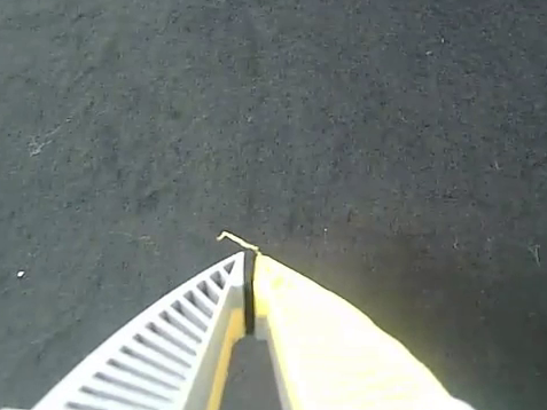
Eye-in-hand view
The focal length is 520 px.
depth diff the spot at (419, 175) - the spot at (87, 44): -2 inches.
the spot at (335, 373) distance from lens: 3 inches.
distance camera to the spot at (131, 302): 8 inches.
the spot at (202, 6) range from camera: 9 inches.
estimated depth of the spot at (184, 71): 9 inches.
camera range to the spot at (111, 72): 9 inches.
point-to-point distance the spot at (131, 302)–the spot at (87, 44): 5 inches.
